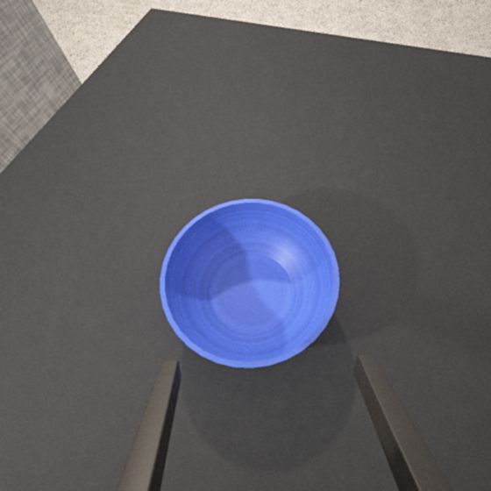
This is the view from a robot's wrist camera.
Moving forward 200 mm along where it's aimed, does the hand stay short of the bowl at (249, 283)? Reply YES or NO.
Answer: NO
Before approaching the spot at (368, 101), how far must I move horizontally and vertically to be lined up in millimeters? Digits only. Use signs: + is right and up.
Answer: 118, 89
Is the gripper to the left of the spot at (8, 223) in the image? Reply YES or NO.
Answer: NO
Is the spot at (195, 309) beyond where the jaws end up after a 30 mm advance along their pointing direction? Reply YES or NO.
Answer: YES
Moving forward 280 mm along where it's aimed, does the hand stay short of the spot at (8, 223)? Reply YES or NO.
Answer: NO
